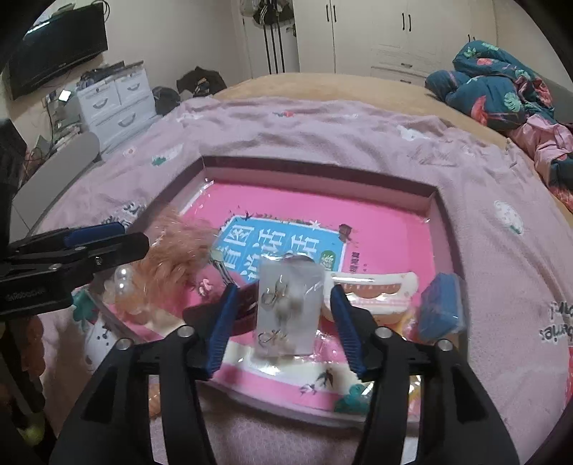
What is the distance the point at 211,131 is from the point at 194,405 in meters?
0.46

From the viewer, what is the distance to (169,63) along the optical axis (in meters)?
1.40

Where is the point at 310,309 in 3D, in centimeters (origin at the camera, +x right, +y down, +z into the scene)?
(1.6, 4.4, 12.5)

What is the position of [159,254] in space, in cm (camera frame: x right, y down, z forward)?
(-10.9, 1.6, 17.0)

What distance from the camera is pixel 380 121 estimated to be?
38.3 centimetres

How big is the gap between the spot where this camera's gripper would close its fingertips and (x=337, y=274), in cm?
4.1

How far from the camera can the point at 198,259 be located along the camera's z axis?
17.1cm

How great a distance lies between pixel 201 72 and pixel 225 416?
2440 mm

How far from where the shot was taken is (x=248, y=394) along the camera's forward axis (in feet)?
0.38

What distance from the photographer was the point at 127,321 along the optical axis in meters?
0.15

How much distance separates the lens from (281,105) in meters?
0.49

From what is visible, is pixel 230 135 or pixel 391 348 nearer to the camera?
pixel 391 348

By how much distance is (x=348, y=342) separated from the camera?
81mm

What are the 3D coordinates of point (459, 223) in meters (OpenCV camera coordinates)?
(0.198, -0.014, 0.191)

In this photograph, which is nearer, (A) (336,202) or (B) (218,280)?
(B) (218,280)

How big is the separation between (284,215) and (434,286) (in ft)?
0.52

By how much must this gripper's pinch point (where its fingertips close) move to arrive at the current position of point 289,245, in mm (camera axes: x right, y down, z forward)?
(3, -27, 70)

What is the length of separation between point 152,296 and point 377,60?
2632 millimetres

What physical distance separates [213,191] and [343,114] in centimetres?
32.9

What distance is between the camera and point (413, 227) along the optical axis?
20.7 centimetres

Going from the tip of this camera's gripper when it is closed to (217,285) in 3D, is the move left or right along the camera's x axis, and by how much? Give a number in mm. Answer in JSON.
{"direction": "left", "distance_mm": 47}

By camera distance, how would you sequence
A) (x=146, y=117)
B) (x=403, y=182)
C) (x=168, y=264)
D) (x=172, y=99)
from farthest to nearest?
(x=172, y=99)
(x=146, y=117)
(x=403, y=182)
(x=168, y=264)

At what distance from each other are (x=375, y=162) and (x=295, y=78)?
3.533 ft

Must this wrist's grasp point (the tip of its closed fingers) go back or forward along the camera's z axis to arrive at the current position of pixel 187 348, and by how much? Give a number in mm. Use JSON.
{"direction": "back", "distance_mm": 62}

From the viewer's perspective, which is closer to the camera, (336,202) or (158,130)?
(336,202)

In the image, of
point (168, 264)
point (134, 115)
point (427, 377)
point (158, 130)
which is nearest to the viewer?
point (427, 377)

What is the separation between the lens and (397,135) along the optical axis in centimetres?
34.5
